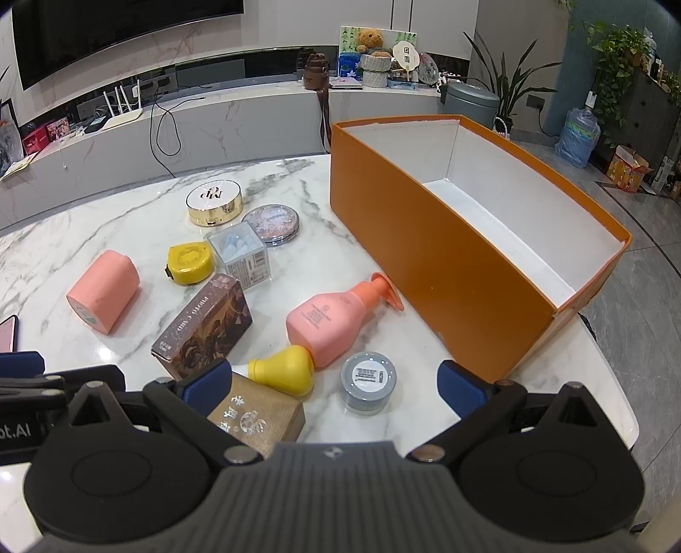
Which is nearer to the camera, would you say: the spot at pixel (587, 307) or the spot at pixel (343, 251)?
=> spot at pixel (343, 251)
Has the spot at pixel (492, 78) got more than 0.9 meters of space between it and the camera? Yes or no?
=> Yes.
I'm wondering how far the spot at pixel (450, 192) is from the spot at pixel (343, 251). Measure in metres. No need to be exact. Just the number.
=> 0.22
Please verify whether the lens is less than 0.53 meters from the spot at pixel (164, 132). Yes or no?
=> No.
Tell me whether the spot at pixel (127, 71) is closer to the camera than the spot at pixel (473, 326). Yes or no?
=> No.
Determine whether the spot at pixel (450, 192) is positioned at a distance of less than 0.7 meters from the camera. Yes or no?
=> Yes.
